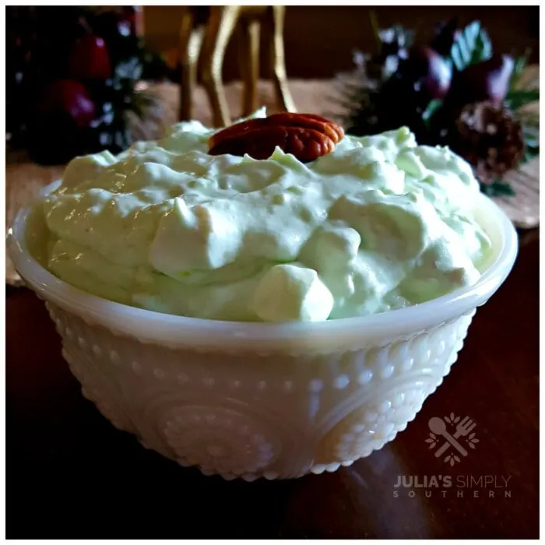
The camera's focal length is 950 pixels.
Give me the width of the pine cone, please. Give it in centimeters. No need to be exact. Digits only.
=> 3
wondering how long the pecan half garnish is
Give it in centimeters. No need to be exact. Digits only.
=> 4
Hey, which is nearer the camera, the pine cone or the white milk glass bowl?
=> white milk glass bowl
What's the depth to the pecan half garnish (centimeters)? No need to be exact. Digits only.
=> 25
